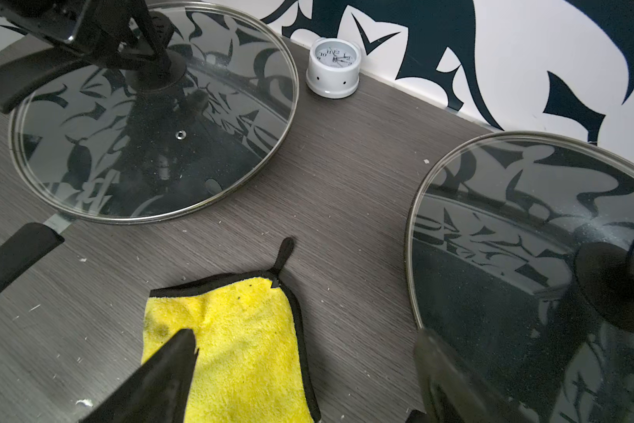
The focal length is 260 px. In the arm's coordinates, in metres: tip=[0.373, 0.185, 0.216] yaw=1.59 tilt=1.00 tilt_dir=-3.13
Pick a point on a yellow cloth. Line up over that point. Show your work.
Yellow cloth: pixel (246, 386)
Spot straight below the gripper: (313, 352)
Error right in the picture ≈ -0.058 m
Error up in the picture ≈ -0.025 m
Picture right, in the arm's axes = (cos(yaw), sin(yaw)) = (cos(1.59), sin(1.59)) = (-0.019, 1.000)
Picture up, in the arm's axes = (-sin(yaw), cos(yaw)) = (-1.000, -0.019)
Move = error right · picture right + error up · picture up = -0.058 · (-0.019, 1.000) + (-0.025) · (-1.000, -0.019) = (0.026, -0.058) m
Goal = tip + move = (0.373, 0.185) + (0.026, -0.058) = (0.399, 0.127) m
Length of the move = √(0.026² + (-0.058)²) = 0.064 m
Lined up before the move (within 0.02 m)? 0.064 ≥ 0.02, so no
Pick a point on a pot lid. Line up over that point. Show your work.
Pot lid: pixel (127, 156)
Spot straight below the gripper: (313, 352)
Error right in the picture ≈ -0.187 m
Error up in the picture ≈ 0.153 m
Picture right, in the arm's axes = (cos(yaw), sin(yaw)) = (cos(1.59), sin(1.59)) = (-0.019, 1.000)
Picture up, in the arm's axes = (-sin(yaw), cos(yaw)) = (-1.000, -0.019)
Move = error right · picture right + error up · picture up = -0.187 · (-0.019, 1.000) + 0.153 · (-1.000, -0.019) = (-0.149, -0.190) m
Goal = tip + move = (0.373, 0.185) + (-0.149, -0.190) = (0.224, -0.005) m
Length of the move = √((-0.149)² + (-0.190)²) = 0.241 m
Lined up before the move (within 0.02 m)? 0.241 ≥ 0.02, so no
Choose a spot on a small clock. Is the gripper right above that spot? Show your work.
Small clock: pixel (334, 53)
Spot straight below the gripper: (313, 352)
Error right in the picture ≈ 0.027 m
Error up in the picture ≈ 0.383 m
Picture right, in the arm's axes = (cos(yaw), sin(yaw)) = (cos(1.59), sin(1.59)) = (-0.019, 1.000)
Picture up, in the arm's axes = (-sin(yaw), cos(yaw)) = (-1.000, -0.019)
Move = error right · picture right + error up · picture up = 0.027 · (-0.019, 1.000) + 0.383 · (-1.000, -0.019) = (-0.384, 0.020) m
Goal = tip + move = (0.373, 0.185) + (-0.384, 0.020) = (-0.011, 0.205) m
Length of the move = √((-0.384)² + 0.020²) = 0.385 m
Lined up (within 0.02 m)? 0.385 ≥ 0.02, so no
